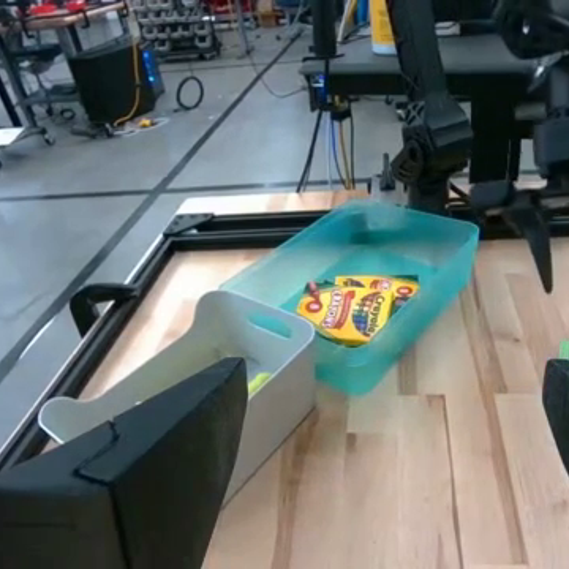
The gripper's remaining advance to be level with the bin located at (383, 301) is 40.7 cm.
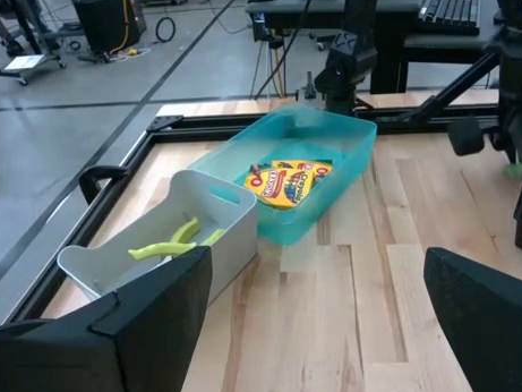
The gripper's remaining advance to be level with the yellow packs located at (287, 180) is 42.4 cm.
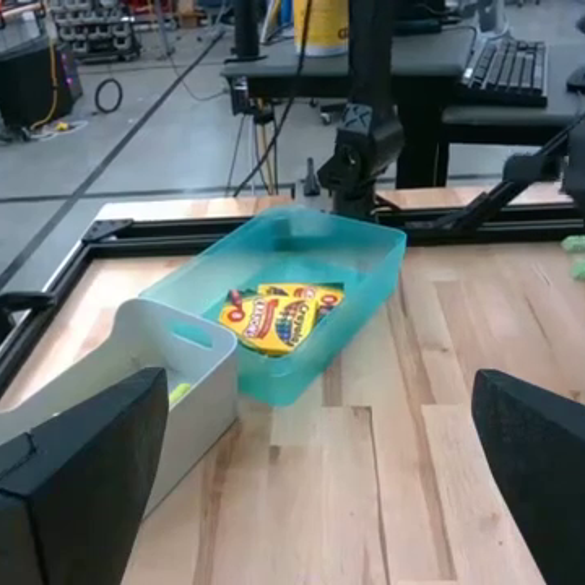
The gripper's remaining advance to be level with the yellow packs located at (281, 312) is 41.4 cm.
